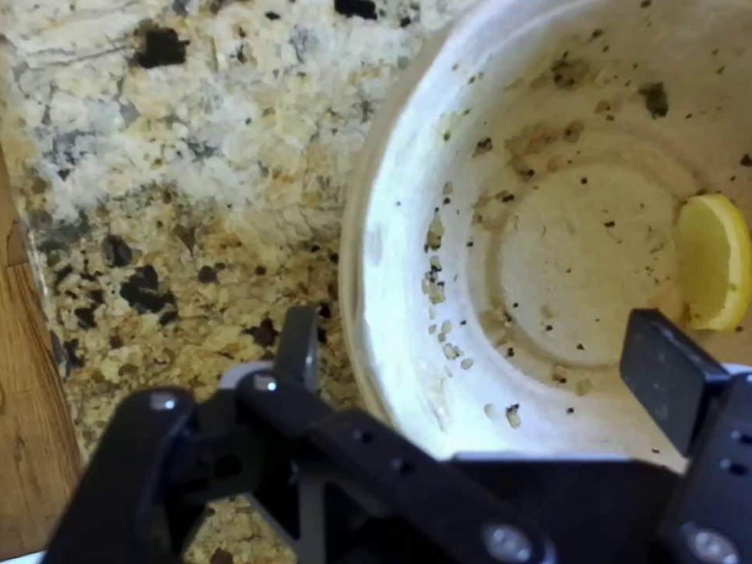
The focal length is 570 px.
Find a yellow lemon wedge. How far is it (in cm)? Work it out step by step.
Pixel: (715, 280)
Edge pixels: (713, 194), (716, 330)
Size in the image = √((716 - 713)² + (330 - 194)²) = 136 px
Actual size ≈ 5.2 cm
Depth = focal length · actual size / size in the image = 570 · 5.2 / 136 = 21.8 cm
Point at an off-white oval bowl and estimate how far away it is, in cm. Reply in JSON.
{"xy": [576, 112], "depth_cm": 21.4}
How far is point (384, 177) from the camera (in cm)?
15.5
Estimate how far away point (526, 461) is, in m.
0.10
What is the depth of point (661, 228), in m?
0.23
